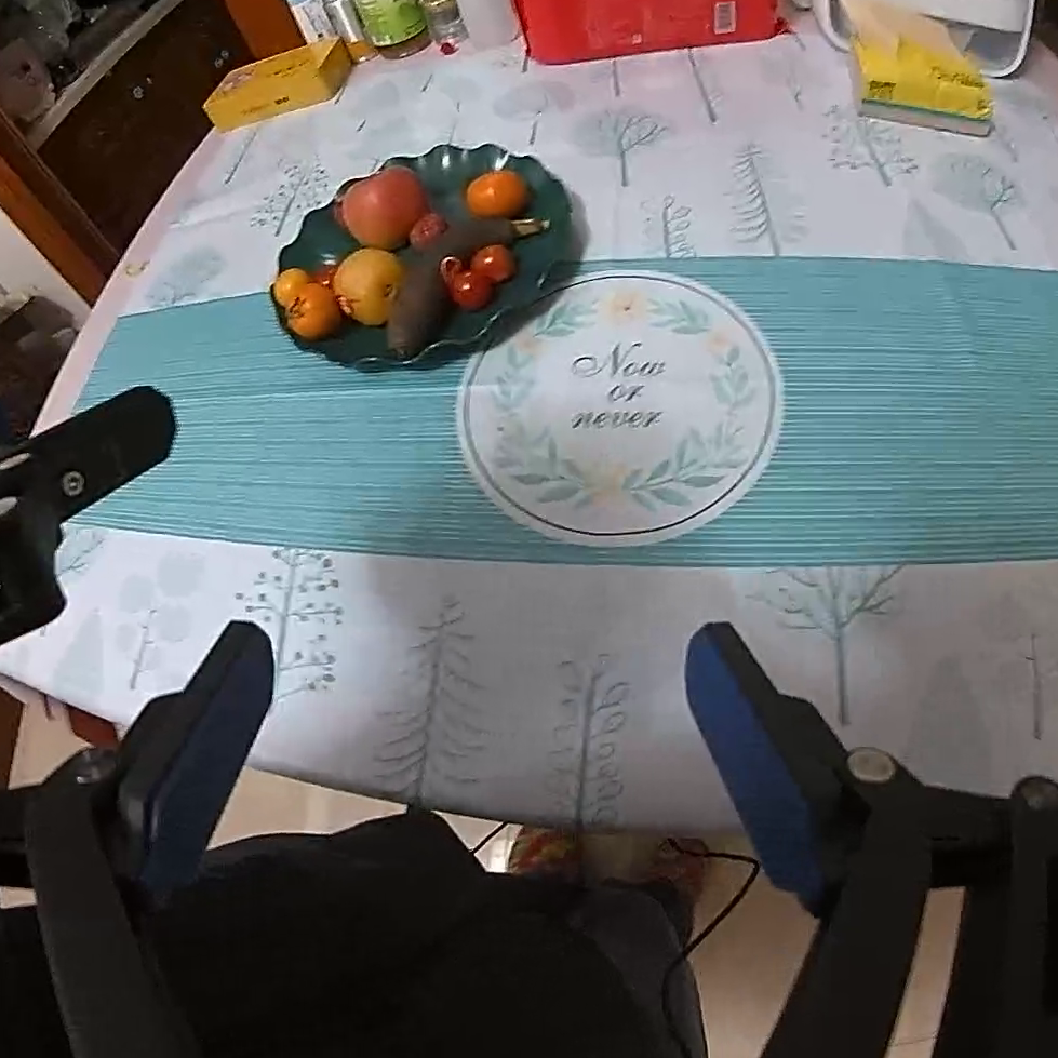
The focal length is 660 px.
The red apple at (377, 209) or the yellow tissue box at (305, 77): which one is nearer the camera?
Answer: The red apple
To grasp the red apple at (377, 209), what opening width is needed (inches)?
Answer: 2.7 in
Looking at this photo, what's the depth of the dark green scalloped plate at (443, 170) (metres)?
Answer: 0.538 m
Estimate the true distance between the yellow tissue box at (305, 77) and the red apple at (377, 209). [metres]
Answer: 0.373 m
